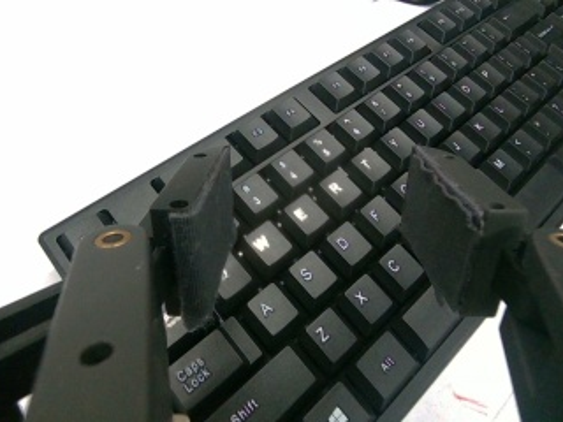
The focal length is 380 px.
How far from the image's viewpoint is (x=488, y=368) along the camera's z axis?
0.146 metres

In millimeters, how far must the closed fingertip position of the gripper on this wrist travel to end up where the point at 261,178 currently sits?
48

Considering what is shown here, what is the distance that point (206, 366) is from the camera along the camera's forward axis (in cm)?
11.9

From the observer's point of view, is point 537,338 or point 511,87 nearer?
point 537,338

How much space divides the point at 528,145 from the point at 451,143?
0.041 metres

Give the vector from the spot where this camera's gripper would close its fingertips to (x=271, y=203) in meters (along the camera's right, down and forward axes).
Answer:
(-0.012, 0.002, 0.039)

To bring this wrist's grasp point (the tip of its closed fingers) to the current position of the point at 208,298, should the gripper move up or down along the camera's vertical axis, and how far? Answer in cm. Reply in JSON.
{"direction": "down", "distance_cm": 2.5}

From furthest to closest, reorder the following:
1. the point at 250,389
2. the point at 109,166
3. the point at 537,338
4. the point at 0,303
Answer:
1. the point at 109,166
2. the point at 0,303
3. the point at 250,389
4. the point at 537,338

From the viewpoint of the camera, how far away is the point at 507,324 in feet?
0.248

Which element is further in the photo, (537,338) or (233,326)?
(233,326)

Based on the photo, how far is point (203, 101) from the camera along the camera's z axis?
7.64 inches

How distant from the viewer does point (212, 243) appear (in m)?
0.092

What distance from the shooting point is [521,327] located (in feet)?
0.232

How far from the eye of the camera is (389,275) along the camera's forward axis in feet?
0.457

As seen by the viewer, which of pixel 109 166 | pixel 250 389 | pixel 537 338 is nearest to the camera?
pixel 537 338

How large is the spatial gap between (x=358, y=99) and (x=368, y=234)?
7.2 cm

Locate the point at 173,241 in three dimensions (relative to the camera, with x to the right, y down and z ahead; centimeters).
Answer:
(-2.2, 0.6, 7.9)

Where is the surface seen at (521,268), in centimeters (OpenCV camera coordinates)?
(4.7, 1.1, 7.3)

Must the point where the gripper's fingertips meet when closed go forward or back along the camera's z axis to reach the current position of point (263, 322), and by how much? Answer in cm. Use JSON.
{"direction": "forward", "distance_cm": 1.9}

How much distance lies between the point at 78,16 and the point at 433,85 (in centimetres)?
19.5

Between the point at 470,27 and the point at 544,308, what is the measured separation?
20.9cm

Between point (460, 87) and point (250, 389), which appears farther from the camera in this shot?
point (460, 87)

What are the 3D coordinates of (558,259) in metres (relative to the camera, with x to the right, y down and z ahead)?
(0.050, 0.009, 0.067)

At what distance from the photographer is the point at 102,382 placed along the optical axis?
1.92 inches

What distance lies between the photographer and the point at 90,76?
19.4cm

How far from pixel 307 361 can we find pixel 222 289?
0.037 meters

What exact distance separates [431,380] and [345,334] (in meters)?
0.035
